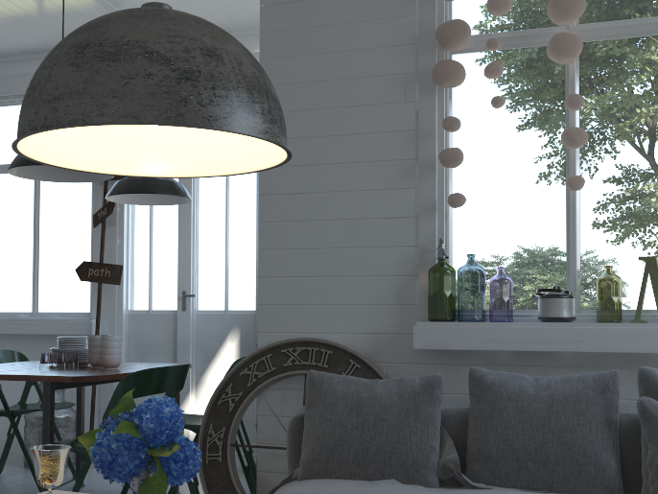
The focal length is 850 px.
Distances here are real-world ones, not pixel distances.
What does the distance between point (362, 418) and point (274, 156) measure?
1.97 metres

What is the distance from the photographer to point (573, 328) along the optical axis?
3.96 metres

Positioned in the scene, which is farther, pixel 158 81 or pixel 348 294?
pixel 348 294

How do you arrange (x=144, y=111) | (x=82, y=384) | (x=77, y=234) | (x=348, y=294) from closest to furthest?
(x=144, y=111) < (x=348, y=294) < (x=82, y=384) < (x=77, y=234)

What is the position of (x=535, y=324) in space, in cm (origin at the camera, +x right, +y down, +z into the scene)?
(96, 36, 401)

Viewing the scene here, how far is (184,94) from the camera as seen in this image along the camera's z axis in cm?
160

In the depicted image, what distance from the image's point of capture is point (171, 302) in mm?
7318

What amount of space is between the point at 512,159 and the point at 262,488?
214cm

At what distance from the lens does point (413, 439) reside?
361cm

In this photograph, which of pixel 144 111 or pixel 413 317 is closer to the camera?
pixel 144 111

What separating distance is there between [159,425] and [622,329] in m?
2.75

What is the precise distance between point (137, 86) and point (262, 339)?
10.00 ft

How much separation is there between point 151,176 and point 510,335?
2.37 m

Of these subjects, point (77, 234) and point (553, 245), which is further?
point (77, 234)

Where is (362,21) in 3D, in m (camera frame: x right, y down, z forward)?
(0.17, -1.18, 4.53)

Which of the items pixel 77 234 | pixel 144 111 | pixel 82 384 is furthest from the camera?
pixel 77 234

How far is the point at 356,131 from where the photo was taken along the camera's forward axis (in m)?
4.48

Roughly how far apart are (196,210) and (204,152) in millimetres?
5229

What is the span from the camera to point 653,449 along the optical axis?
3.37 m

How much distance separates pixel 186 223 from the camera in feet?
23.8

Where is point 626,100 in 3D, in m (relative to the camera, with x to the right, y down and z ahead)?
(1.42, -0.70, 4.21)

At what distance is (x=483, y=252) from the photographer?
14.2 feet

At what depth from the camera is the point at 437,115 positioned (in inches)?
173
